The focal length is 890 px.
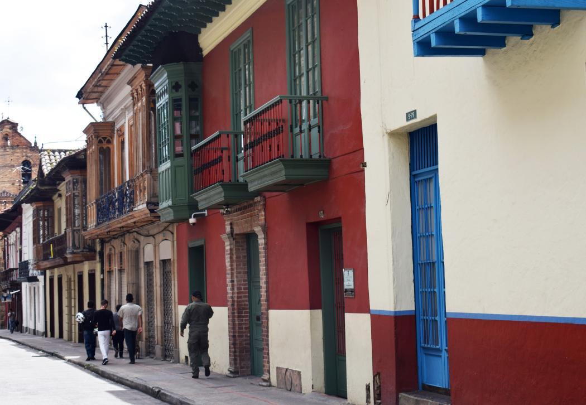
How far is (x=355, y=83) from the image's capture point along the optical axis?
11.2m

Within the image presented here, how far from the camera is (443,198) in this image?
9.16m

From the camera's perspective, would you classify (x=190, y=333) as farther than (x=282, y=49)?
Yes

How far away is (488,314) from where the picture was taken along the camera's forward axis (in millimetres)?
8352

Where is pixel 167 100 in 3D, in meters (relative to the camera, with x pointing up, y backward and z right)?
(2.09, -18.16, -2.56)

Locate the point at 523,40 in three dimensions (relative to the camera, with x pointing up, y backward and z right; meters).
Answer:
(1.40, -7.67, 1.99)

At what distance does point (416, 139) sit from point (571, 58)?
11.2 feet

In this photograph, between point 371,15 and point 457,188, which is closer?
point 457,188

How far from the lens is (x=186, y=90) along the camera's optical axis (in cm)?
1797

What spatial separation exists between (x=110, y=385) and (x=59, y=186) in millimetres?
22018

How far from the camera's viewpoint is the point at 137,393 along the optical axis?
1511 cm

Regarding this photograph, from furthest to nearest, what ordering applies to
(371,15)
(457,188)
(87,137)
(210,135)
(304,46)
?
(87,137) → (210,135) → (304,46) → (371,15) → (457,188)

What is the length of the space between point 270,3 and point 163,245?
8671mm

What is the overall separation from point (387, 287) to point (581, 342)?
3553 millimetres

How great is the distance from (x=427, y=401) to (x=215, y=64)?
31.1 feet

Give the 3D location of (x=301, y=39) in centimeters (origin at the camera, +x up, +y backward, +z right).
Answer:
(239, -1302, 13)

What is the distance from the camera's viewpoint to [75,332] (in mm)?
34688

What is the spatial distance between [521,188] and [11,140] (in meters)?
69.6

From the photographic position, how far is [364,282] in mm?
11016

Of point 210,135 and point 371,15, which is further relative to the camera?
point 210,135

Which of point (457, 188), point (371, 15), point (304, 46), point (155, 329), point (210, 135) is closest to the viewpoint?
point (457, 188)

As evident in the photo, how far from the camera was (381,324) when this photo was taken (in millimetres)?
10492

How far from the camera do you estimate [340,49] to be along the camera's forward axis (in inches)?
459
